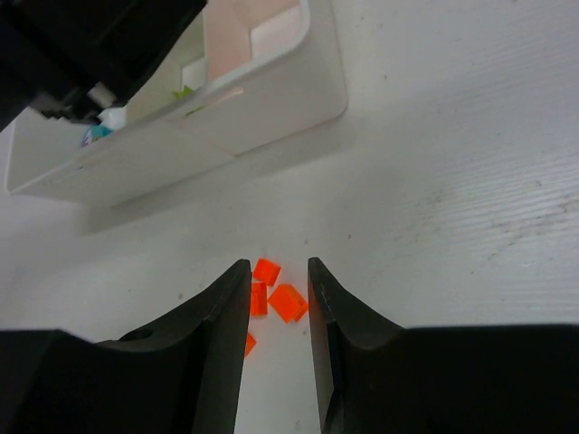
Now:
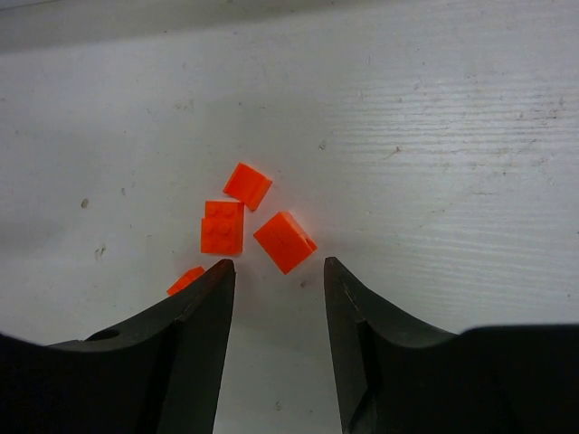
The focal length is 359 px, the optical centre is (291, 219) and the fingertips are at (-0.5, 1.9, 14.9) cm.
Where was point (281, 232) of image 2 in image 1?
[282, 296]
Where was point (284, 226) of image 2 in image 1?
[284, 292]
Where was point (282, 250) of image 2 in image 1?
[283, 308]
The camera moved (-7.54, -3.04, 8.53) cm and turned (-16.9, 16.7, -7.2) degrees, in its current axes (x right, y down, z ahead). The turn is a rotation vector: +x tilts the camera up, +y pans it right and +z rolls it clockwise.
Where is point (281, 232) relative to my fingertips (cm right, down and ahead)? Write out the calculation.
Same point in image 1: (282, 296)
Lens distortion: small
Without the rotation = (282, 296) rotated by (16.9, -16.7, 7.2) degrees = (171, 181)
Disparity in x = 171 − 281 = -110 px
Pixels from centre = 171 − 291 = -120 px
Depth = (focal length × move right − pixels from centre × move ahead) / disparity = (359 × (-7.54) − (-120) × 8.53) / (-110) = (-2706.86 − (-1023.6)) / (-110) = -1683.26 / (-110) = 15.3 cm
Right of the camera = (x − centre x) × depth / focal length = (281 − 291) × 15.3 / 359 = -0.4 cm
Down from the camera = (y − centre y) × depth / focal length = (232 − 219) × 15.3 / 359 = 0.6 cm
Offset = (right, down, depth) − fingertips = (-0.4, 0.6, 15.3) − (-0.5, 1.9, 14.9) = (0.1, -1.3, 0.4) cm
Would closing now pinch that exact spot? maybe
